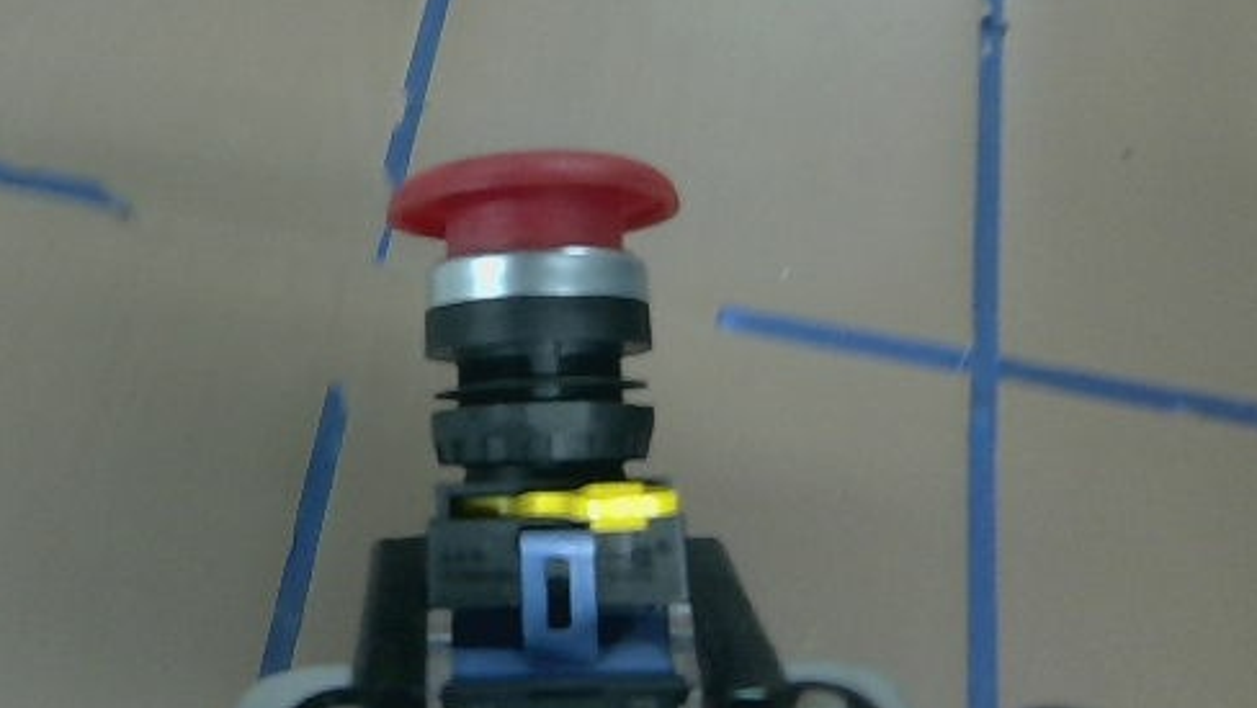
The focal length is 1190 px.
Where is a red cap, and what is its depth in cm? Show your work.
Pixel: (529, 199)
Opposite edges: (389, 208), (675, 195)
Span in pixels = sqrt((675 - 389)^2 + (208 - 195)^2) = 286 px
True span: about 3.6 cm
Depth = focal length * true span / span in pixels = 1190 * 3.6 / 286 = 15.0 cm
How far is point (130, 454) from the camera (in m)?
0.45
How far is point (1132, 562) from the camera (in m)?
0.42
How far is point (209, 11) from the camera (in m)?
0.53
